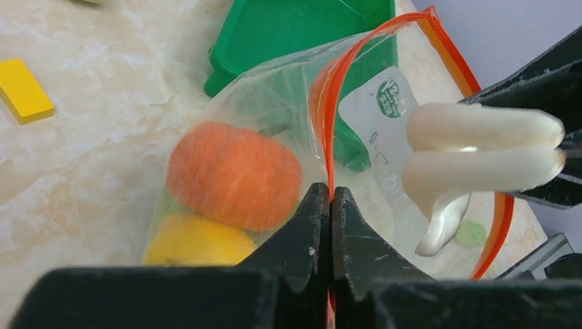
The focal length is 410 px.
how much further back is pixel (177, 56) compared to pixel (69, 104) 8.9cm
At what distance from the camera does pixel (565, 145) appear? 16.4cm
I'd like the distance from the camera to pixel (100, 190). 34.3cm
